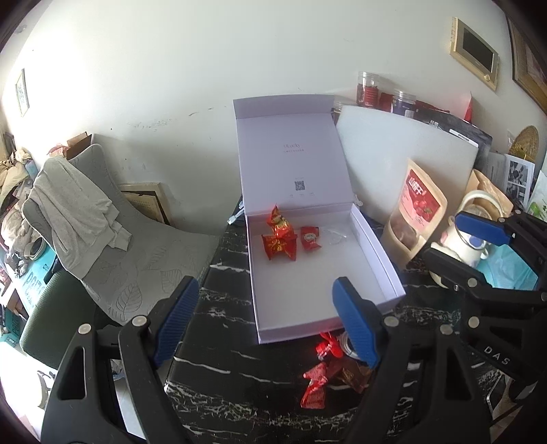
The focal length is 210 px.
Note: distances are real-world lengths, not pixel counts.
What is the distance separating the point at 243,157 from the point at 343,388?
1.453 feet

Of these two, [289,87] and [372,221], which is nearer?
[372,221]

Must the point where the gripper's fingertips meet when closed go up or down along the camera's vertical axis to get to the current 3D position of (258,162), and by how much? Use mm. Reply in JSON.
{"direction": "up", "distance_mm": 149}

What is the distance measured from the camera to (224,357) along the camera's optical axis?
0.831 feet

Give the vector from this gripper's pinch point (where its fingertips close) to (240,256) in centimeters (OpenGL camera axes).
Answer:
(-5.0, -3.6, -26.5)

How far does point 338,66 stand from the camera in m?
0.42

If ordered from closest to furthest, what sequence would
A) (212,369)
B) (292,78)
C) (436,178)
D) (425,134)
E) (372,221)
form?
(212,369)
(425,134)
(436,178)
(372,221)
(292,78)

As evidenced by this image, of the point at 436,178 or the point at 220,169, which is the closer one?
the point at 436,178

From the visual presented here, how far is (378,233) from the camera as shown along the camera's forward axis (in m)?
0.41

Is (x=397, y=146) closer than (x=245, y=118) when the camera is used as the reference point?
Yes

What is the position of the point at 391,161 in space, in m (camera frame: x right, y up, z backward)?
(0.247, 0.114, -0.350)

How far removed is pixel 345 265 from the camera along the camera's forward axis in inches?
14.14

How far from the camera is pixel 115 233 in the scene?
674mm

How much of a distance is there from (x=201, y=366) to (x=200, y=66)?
0.72 metres

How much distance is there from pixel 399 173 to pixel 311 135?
204mm

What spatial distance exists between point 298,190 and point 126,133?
752 millimetres

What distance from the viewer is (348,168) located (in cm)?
42.5

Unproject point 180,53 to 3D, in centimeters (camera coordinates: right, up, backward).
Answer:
(-26.4, 50.8, -45.3)

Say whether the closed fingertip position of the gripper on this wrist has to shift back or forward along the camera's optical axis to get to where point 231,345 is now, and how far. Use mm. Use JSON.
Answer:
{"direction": "forward", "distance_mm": 137}

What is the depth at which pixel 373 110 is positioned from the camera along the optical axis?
34.9 cm

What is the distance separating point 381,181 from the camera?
0.38 m

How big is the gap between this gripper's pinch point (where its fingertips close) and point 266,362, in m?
0.20

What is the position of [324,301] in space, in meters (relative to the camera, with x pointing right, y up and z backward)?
(0.094, -0.134, -0.313)

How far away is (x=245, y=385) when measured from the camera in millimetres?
220

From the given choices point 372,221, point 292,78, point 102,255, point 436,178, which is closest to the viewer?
point 436,178

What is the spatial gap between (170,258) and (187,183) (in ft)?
1.00

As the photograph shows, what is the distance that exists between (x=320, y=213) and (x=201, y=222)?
65.3 cm
